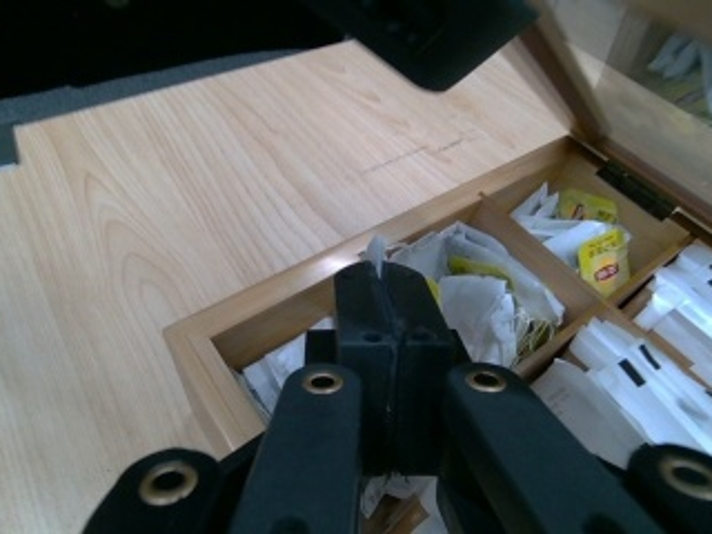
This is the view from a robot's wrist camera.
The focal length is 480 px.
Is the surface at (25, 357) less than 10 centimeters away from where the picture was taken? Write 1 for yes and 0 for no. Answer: 0
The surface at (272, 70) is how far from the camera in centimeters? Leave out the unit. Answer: 39.7
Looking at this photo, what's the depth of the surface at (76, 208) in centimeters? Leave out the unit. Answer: 28.4
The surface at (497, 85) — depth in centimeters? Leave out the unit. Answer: 42.3
